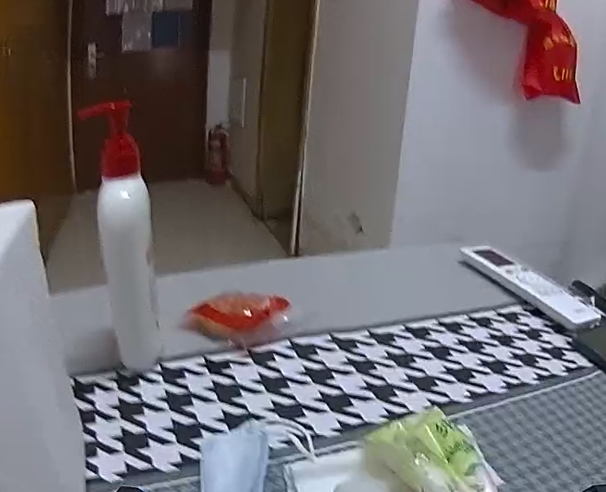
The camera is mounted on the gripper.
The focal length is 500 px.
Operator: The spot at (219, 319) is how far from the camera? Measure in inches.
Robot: About 16.2 inches.
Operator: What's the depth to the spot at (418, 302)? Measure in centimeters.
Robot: About 48.7 centimeters.
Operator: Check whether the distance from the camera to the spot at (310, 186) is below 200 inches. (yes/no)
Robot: Yes.
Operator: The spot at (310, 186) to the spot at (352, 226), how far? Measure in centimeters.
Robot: About 43.8 centimeters.
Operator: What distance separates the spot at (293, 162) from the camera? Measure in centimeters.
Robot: About 289.7 centimeters.
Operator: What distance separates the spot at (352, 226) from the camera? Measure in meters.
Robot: About 1.761 meters.
